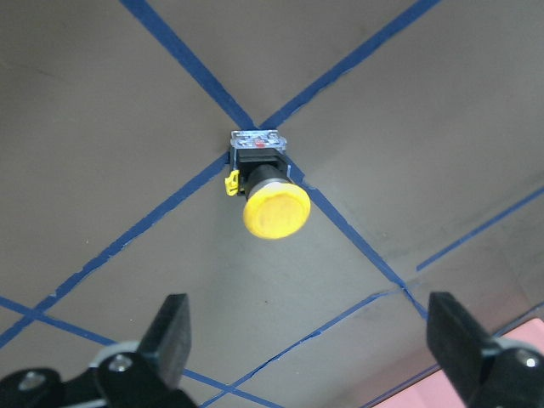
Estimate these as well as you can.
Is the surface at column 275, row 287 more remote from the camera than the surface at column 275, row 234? yes
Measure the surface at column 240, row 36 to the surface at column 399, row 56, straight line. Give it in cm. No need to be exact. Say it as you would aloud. ten centimetres
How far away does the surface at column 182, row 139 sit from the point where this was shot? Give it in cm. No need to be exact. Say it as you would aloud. twenty-six centimetres
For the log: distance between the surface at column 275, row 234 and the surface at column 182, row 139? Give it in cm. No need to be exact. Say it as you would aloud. nine centimetres
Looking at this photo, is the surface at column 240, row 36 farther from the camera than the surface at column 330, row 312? no
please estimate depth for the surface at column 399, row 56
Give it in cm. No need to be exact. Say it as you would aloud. twenty-six centimetres
